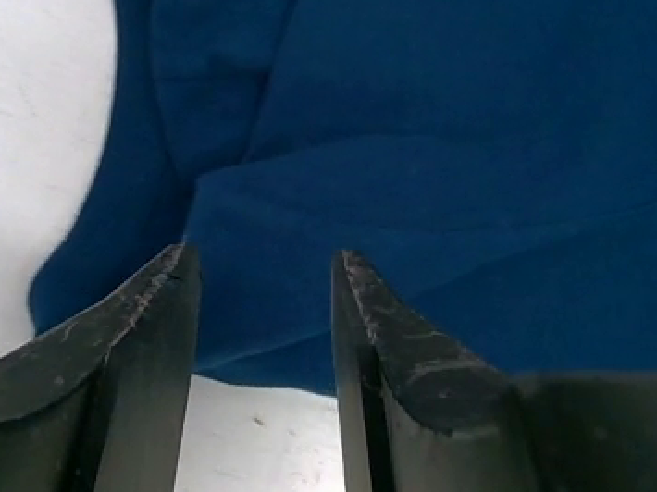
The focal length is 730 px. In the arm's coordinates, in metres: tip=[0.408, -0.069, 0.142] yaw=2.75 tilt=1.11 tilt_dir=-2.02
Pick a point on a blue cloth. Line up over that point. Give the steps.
Blue cloth: at (472, 69)
Where the gripper would land: (240, 296)
Error right in the image ~ 0.092 m
Error up in the image ~ 0.092 m
Image right, in the arm's axes = (cos(yaw), sin(yaw)) = (cos(2.75), sin(2.75)) = (-0.924, 0.382)
Image up, in the arm's axes = (-sin(yaw), cos(yaw)) = (-0.382, -0.924)
Move = error right * image right + error up * image up = 0.092 * (-0.924, 0.382) + 0.092 * (-0.382, -0.924) = (-0.120, -0.050) m
New position = tip + move = (0.408, -0.069) + (-0.120, -0.050) = (0.288, -0.119) m
Distance to move = sqrt((-0.120)**2 + (-0.050)**2) = 0.130 m
Lined up before the move (within 0.02 m)? 0.130 >= 0.02, so no
